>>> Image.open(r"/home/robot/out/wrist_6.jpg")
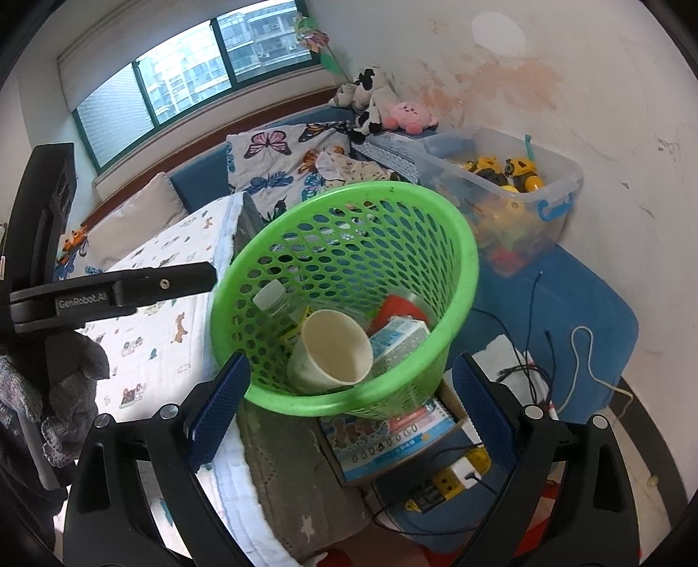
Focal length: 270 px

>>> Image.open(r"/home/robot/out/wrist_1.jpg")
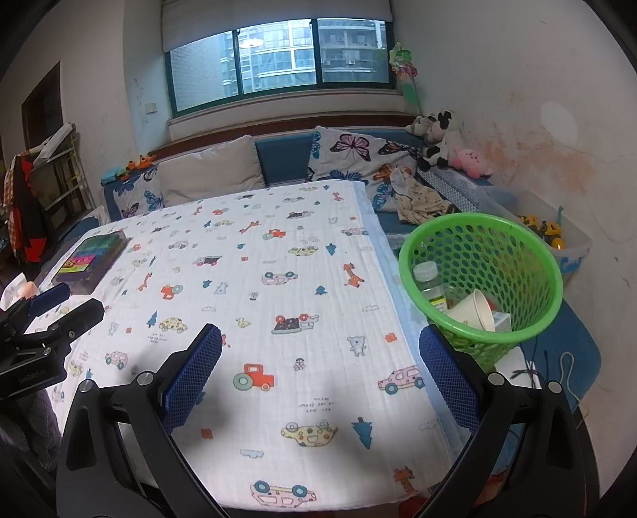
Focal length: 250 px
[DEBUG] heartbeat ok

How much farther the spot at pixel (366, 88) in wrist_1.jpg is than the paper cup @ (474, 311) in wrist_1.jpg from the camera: 58in.
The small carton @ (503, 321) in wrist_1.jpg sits 13in from the camera.
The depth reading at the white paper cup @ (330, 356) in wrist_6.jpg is 10in.
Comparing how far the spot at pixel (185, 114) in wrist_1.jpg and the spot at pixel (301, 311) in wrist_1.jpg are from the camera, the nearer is the spot at pixel (301, 311) in wrist_1.jpg.
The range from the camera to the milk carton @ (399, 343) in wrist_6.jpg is 11in.
